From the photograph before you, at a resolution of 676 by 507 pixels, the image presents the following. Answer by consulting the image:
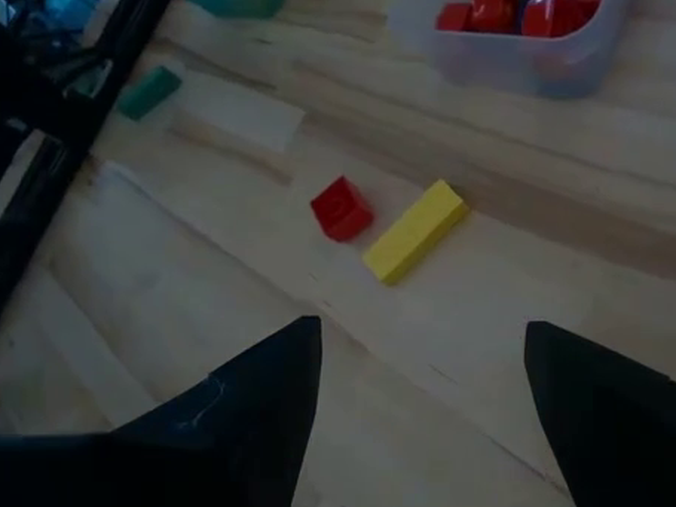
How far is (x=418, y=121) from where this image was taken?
1.120 feet

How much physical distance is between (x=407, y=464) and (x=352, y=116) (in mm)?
252

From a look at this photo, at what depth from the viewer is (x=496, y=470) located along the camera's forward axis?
250 millimetres

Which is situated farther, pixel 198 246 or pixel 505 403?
pixel 198 246

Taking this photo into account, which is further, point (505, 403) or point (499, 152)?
point (499, 152)

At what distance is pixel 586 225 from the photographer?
25.7 cm

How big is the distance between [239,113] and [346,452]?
1.028ft

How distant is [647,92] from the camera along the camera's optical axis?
25.6 centimetres

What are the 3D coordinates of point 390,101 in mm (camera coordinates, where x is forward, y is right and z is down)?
(360, 40, -114)

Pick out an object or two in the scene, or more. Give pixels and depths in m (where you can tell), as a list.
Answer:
- red cube (342, 207): 0.331 m
- clear bin (528, 42)
- yellow bar (415, 231): 0.302 m

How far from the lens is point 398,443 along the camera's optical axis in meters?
0.28

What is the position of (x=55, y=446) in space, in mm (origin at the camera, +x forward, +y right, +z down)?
(37, -21, 14)

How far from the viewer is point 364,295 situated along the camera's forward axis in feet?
1.07

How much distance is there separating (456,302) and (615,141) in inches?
5.08

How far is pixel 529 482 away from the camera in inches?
9.42

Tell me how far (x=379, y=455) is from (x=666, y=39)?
0.966ft

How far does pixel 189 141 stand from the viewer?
1.615 ft

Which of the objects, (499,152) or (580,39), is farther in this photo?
(499,152)
